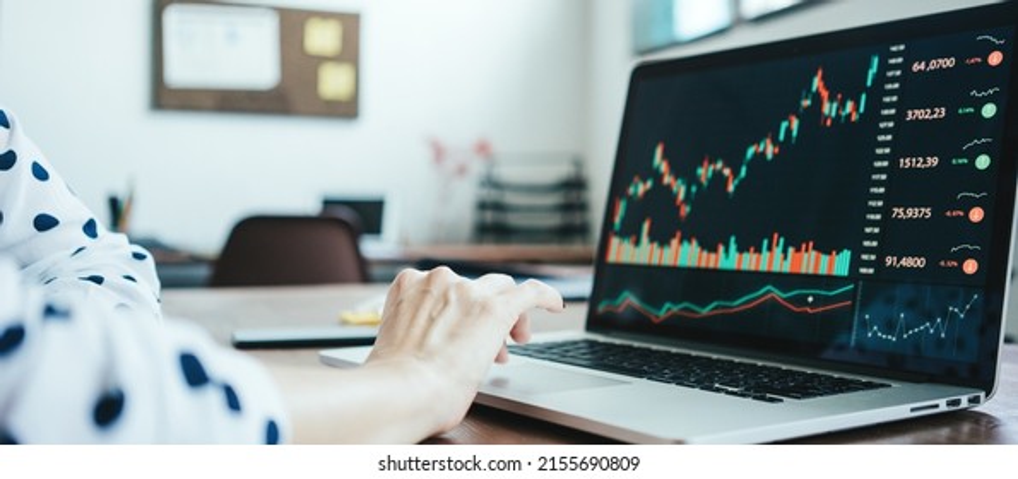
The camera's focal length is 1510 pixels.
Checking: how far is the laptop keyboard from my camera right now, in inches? 34.2in.
